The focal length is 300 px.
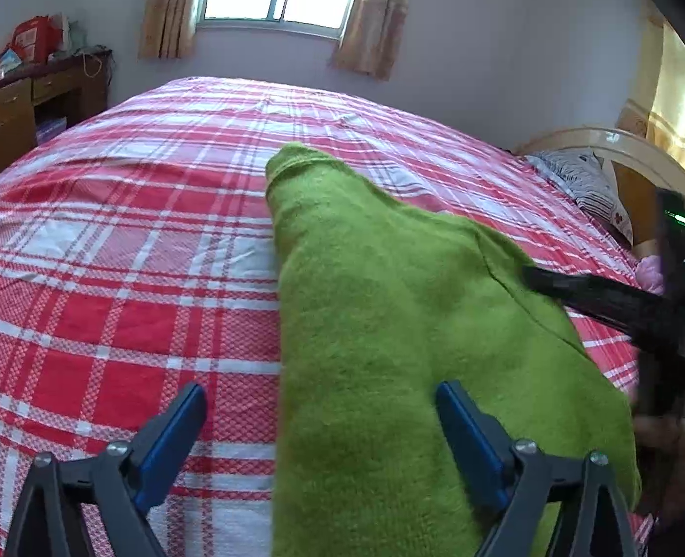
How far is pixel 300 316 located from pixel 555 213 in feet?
2.55

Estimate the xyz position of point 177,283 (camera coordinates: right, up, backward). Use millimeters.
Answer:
(-90, -2, -146)

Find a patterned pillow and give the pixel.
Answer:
[580, 179]

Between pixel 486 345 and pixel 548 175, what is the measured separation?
1.37 metres

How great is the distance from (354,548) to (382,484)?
0.065 feet

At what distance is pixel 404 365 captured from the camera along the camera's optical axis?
3.81 inches

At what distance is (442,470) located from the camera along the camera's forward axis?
3.14 inches

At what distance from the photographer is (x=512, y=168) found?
2.882 feet

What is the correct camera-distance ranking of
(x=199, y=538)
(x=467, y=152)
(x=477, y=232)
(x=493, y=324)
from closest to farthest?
(x=199, y=538)
(x=493, y=324)
(x=477, y=232)
(x=467, y=152)

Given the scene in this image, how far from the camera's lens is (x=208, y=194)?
223mm

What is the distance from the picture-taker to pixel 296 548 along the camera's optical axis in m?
0.06

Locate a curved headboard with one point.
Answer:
(620, 145)

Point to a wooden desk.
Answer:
(16, 111)

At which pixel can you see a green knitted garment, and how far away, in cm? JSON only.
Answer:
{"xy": [400, 322], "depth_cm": 11.0}

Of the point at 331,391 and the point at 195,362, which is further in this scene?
the point at 195,362

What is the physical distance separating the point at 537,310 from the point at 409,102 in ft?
6.64

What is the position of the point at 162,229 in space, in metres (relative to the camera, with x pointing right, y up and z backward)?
(-0.120, 0.035, -0.176)

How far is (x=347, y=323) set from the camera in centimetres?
10.2

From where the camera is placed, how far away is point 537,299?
182 mm

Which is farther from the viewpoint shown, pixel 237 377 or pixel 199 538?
pixel 237 377

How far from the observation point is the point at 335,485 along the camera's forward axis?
2.62 inches

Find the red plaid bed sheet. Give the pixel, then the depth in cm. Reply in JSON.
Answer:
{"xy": [105, 262], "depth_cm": 14.0}
